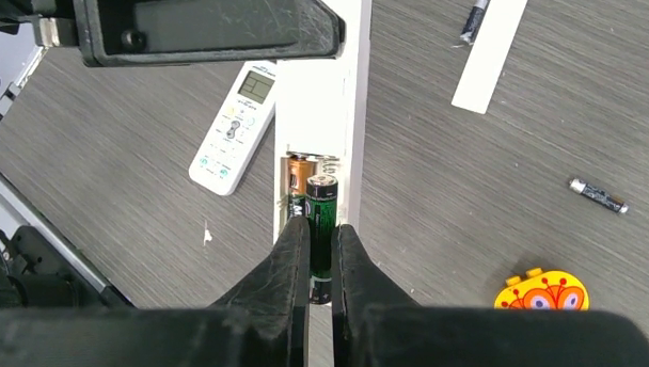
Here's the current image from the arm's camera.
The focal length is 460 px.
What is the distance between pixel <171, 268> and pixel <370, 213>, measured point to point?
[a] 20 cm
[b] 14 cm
a

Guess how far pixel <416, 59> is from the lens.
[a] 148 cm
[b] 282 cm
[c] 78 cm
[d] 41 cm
d

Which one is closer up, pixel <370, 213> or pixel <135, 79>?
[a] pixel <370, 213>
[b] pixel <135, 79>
a

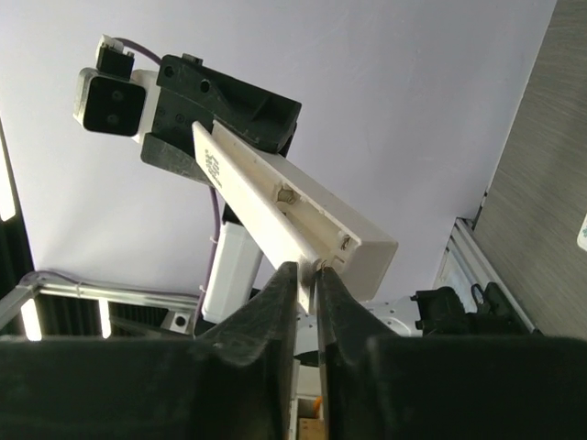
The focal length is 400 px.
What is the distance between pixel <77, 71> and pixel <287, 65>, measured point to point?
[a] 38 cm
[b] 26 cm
a

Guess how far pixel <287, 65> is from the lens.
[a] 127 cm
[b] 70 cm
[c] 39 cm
b

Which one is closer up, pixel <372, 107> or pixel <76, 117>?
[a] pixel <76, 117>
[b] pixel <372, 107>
a

